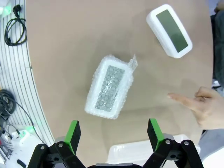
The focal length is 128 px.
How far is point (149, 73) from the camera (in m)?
0.348
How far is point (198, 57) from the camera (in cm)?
32.9
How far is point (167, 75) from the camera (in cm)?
34.9
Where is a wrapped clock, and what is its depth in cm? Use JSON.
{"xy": [109, 88], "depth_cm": 29.9}
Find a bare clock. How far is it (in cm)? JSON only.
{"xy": [170, 30], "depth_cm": 26.9}
